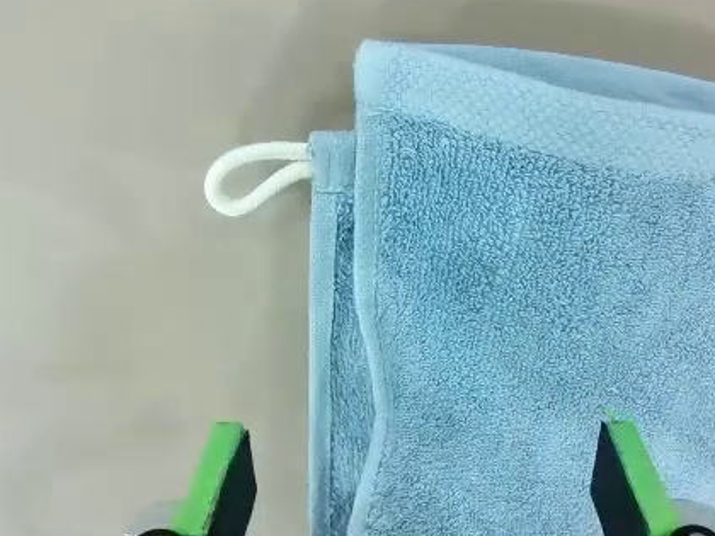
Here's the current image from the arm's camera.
(1) From the camera's viewpoint, is the spot at pixel (201, 118) closer in than the spot at pixel (618, 262)? (Y/N)
Solution: N.
(2) how about the spot at pixel (307, 225), is it farther than 92 mm from the camera
(Y/N)
Solution: Y.
(3) Pick the farther one: the spot at pixel (635, 252) or the spot at pixel (63, 46).
Solution: The spot at pixel (63, 46).
(4) Estimate, in the real 3D scene, the distance from the spot at pixel (635, 252) to the spot at pixel (637, 303).
Solution: Approx. 17 mm.
(5) How far away from the viewer does the spot at pixel (589, 399) sit?
Solution: Approx. 181 mm.
(6) I'd like the distance from the camera to the spot at pixel (637, 303).
Solution: Approx. 166 mm.
(7) Checking: how far is the spot at pixel (63, 46) from the spot at pixel (307, 225)?
Solution: Approx. 104 mm.
